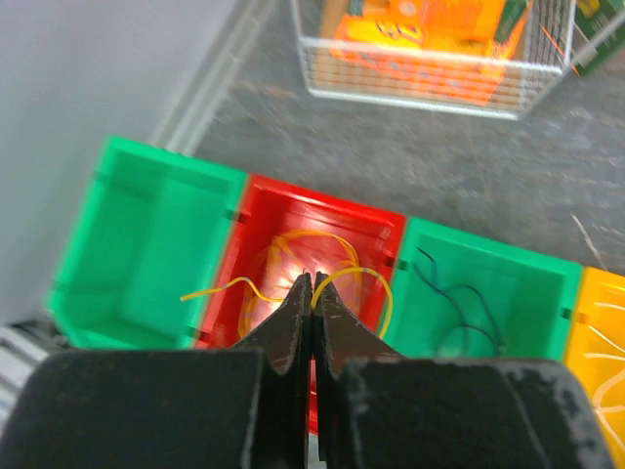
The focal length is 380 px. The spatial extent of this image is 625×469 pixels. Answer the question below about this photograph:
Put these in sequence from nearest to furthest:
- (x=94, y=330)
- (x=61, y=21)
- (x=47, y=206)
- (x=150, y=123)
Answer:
(x=61, y=21)
(x=94, y=330)
(x=47, y=206)
(x=150, y=123)

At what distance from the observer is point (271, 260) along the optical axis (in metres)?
0.349

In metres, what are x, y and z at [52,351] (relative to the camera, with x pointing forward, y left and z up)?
(0.365, 0.256, -0.111)

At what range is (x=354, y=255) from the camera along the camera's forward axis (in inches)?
13.52

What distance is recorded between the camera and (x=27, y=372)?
1.189ft

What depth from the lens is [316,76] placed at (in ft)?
1.199

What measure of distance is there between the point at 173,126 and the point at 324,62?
180mm

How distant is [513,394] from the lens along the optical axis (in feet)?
0.104

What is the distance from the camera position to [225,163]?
372 mm

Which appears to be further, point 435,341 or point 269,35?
point 269,35

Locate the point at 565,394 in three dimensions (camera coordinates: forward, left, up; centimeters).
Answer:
(3.2, -2.1, -1.3)

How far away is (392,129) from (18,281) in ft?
1.242

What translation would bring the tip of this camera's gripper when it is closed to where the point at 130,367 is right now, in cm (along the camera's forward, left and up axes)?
(-11.6, 1.4, 0.8)

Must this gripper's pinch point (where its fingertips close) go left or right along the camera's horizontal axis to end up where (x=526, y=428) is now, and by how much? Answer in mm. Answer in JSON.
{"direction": "right", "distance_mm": 19}

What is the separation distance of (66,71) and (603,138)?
461 millimetres

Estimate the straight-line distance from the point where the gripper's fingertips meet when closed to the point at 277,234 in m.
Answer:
0.205

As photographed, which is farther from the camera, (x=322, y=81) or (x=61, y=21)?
(x=322, y=81)

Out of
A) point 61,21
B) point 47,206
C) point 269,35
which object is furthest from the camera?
point 269,35

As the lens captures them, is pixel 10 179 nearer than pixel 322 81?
Yes

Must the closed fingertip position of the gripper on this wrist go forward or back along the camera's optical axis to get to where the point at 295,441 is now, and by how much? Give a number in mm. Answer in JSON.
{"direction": "back", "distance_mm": 87}

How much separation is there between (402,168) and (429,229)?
106 millimetres

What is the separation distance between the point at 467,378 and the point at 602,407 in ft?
1.214

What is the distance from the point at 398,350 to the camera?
0.331 m

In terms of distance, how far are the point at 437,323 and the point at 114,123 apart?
1.176 ft

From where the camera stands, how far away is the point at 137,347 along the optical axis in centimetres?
33.0

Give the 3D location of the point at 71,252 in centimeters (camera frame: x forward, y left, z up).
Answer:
(29.1, 19.0, -1.3)

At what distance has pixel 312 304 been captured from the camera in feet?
0.377
